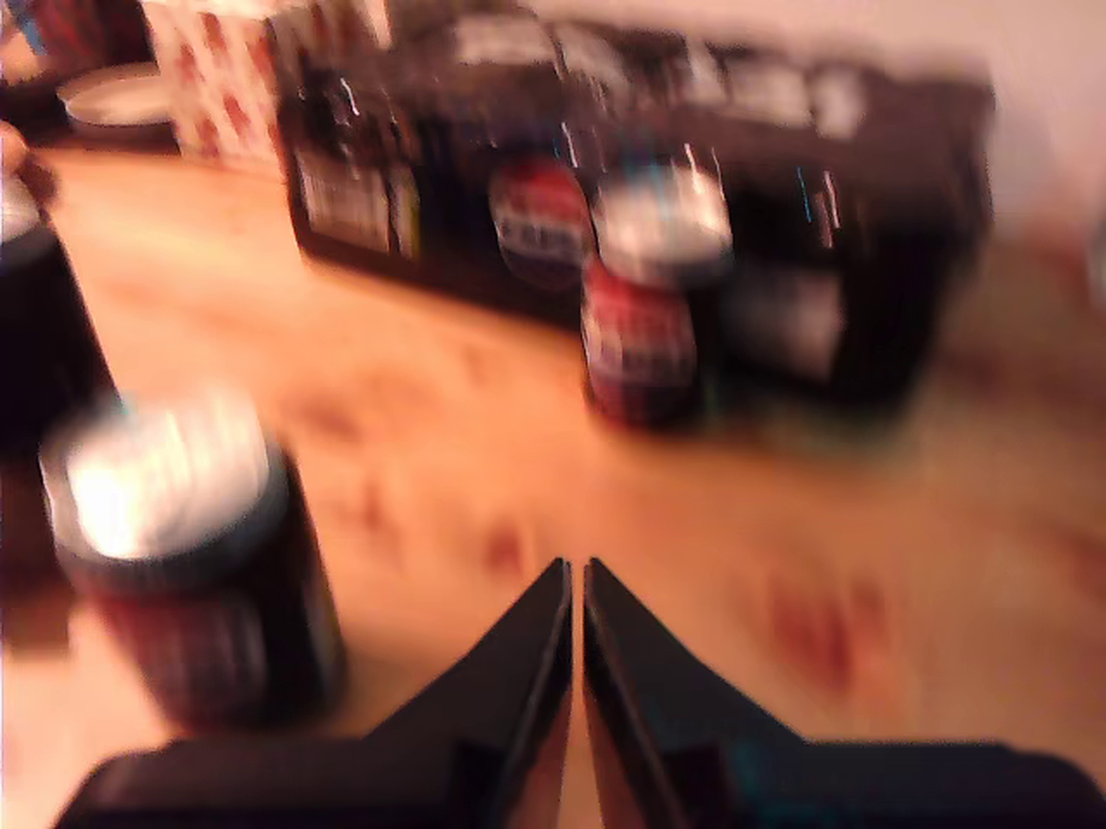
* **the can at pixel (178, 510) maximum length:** 100mm
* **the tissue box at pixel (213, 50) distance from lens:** 578mm
